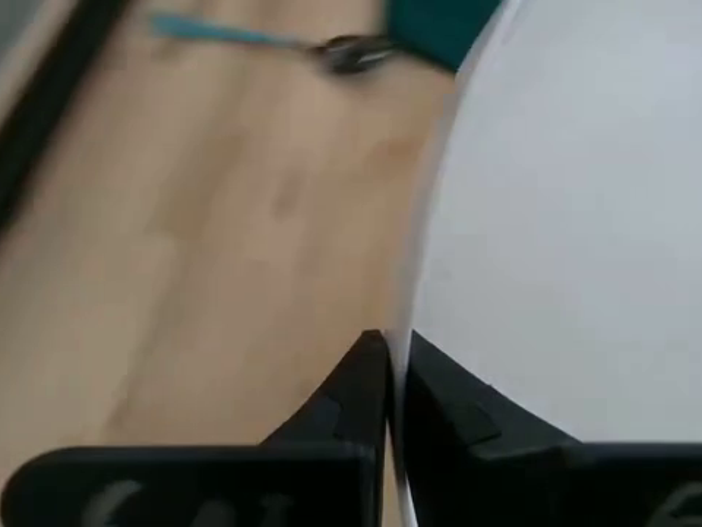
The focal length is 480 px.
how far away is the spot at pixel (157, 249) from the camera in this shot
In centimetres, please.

28.8 centimetres

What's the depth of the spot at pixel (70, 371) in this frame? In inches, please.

10.1 inches

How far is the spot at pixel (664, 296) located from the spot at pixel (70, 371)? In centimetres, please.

28.1 centimetres

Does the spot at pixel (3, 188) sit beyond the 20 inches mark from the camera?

no

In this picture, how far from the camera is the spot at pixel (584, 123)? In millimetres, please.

131 millimetres

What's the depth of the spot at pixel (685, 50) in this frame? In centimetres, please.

14.0 centimetres

